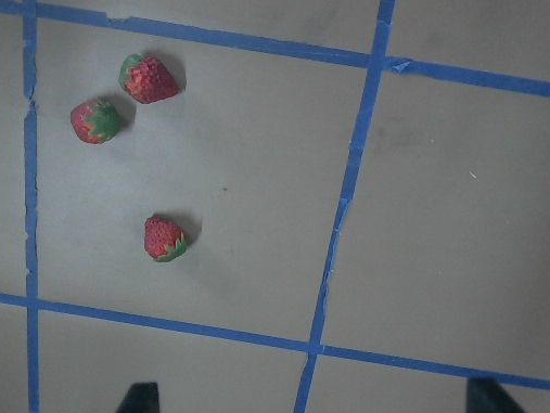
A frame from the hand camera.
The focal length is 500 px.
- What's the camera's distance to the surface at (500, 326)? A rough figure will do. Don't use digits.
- four hundred thirteen millimetres
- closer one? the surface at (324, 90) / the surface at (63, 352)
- the surface at (324, 90)
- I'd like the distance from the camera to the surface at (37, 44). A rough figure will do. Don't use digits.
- three hundred fifty-six millimetres
